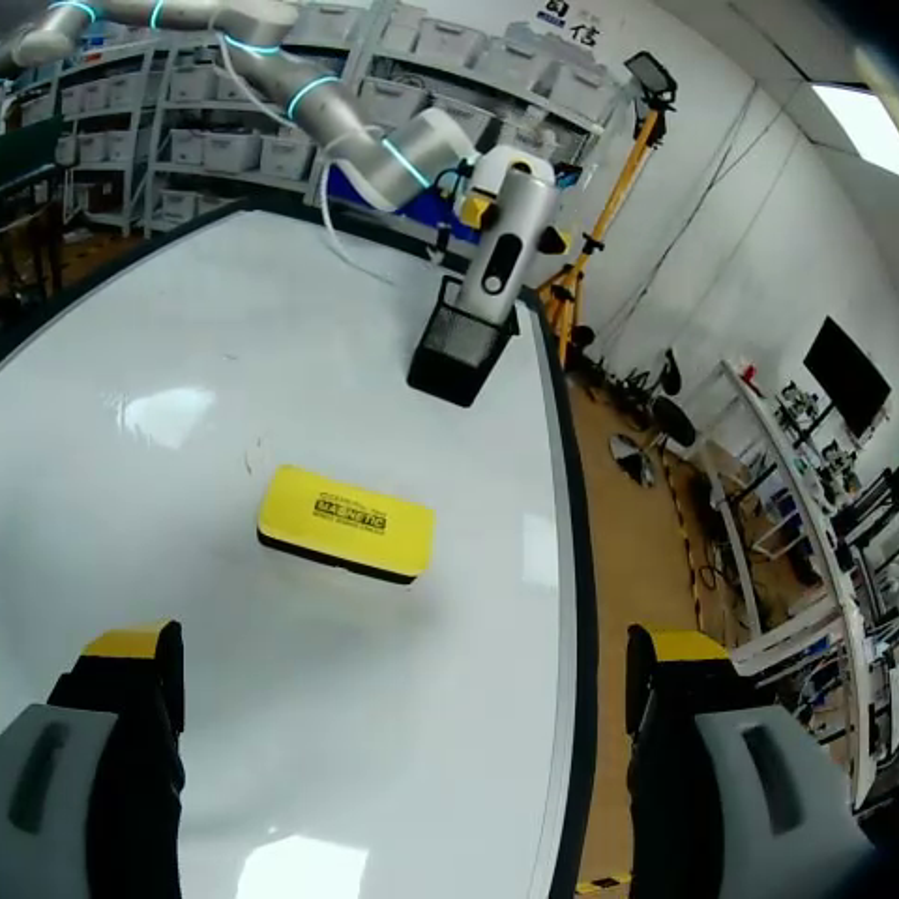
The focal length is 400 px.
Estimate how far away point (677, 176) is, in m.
1.437
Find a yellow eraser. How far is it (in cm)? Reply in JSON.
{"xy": [323, 519], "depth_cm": 23.5}
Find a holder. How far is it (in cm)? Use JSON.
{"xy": [459, 347], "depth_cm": 34.5}
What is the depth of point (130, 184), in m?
1.642
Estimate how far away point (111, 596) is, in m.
0.177
